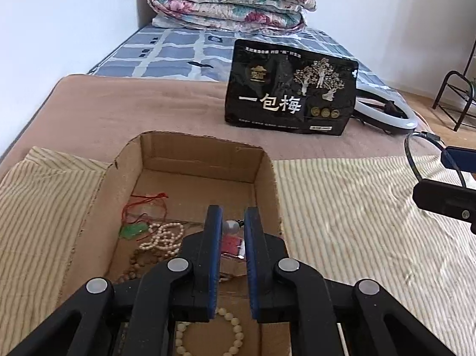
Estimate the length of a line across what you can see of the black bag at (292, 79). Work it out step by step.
Physical span ≈ 14.7 cm
Endpoints: (286, 130), (297, 48)
Span in the image = sqrt((297 - 286)^2 + (130 - 48)^2) = 83 px
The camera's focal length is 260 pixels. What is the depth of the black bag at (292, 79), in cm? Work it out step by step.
Depth = focal length * physical span / span in the image = 260 * 14.7 / 83 = 46.0 cm
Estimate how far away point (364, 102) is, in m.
0.608
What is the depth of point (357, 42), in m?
1.586
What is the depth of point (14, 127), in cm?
36.1
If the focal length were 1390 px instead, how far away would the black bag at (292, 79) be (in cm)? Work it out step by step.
Depth = focal length * physical span / span in the image = 1390 * 14.7 / 83 = 246.2 cm
